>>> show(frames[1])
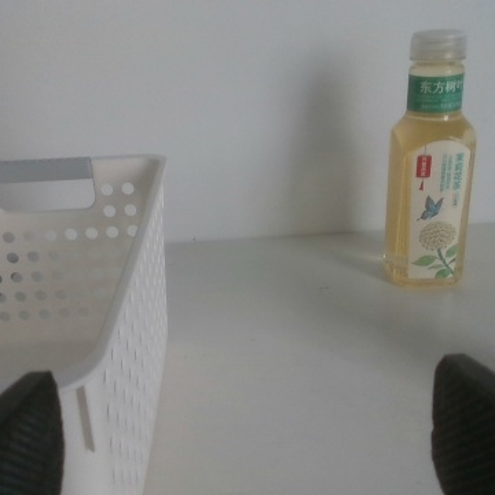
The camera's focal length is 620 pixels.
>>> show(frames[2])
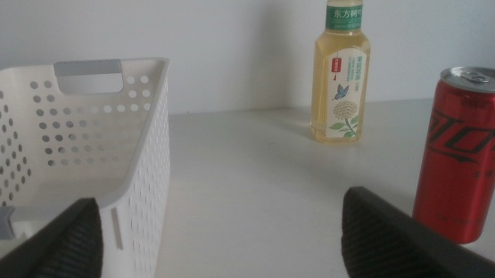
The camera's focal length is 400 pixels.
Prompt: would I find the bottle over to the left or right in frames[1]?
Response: right

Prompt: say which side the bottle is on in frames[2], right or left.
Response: right

